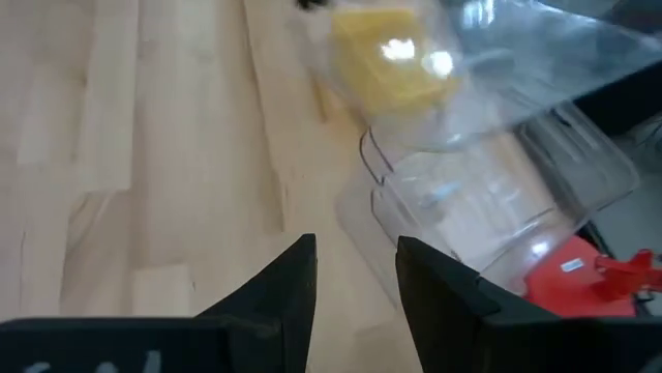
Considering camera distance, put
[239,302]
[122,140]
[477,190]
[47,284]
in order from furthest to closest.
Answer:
[477,190], [122,140], [47,284], [239,302]

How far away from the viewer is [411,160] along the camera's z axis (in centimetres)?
43.4

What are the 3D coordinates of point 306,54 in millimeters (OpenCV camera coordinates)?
(-33, -192, 481)

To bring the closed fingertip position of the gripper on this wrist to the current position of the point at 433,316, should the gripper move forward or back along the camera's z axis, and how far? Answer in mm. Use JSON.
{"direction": "back", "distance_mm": 32}

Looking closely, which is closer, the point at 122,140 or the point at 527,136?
the point at 122,140

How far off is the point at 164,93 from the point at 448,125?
0.38m

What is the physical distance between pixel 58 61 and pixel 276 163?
26.0cm

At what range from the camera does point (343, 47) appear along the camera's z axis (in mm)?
470

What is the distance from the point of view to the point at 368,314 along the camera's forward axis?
1.039ft

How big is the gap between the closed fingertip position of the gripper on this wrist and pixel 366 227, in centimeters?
25.8

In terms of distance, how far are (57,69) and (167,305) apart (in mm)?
284

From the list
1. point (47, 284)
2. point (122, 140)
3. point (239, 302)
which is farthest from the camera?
point (122, 140)

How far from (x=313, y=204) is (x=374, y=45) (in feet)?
0.84

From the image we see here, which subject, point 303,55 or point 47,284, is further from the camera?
point 303,55

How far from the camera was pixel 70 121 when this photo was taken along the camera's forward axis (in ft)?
1.08

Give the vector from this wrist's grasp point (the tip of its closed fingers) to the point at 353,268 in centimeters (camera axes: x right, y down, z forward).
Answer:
(1.3, 6.2, 22.7)

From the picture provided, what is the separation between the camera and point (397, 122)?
46.0 centimetres

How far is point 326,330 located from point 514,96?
47.7 centimetres

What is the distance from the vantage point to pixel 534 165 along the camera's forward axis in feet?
1.64

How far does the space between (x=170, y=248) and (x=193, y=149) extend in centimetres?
10.9

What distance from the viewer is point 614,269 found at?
1.117ft

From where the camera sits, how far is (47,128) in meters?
0.32

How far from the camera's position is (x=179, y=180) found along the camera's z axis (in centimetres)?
33.0

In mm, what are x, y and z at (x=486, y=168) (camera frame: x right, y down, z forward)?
(221, -28, 468)

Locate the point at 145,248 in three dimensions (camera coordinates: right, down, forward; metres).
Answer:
(-0.160, 0.052, 0.290)

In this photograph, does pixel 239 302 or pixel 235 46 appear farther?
pixel 235 46

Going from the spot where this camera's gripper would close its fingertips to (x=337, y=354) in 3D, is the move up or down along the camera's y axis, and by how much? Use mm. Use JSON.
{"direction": "down", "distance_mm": 127}
